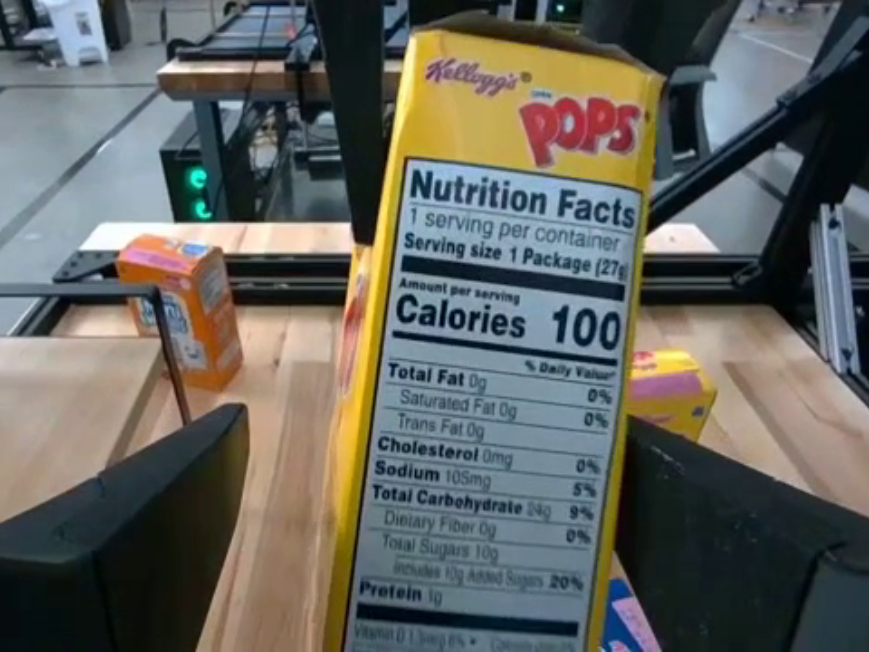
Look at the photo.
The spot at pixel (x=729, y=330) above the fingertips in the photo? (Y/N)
Y.
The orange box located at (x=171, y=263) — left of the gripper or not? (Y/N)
Y
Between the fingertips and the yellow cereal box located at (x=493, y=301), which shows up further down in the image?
The fingertips are further down in the image.
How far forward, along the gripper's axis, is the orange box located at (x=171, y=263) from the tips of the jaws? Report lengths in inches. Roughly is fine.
It's 13 in.
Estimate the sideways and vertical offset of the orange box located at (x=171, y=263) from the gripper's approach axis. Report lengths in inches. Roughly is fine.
The in-plane displacement from the gripper axis to the orange box located at (x=171, y=263) amounts to 6 in left and 2 in down.
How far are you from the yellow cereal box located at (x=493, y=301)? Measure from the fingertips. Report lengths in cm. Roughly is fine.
About 4 cm from the yellow cereal box located at (x=493, y=301).
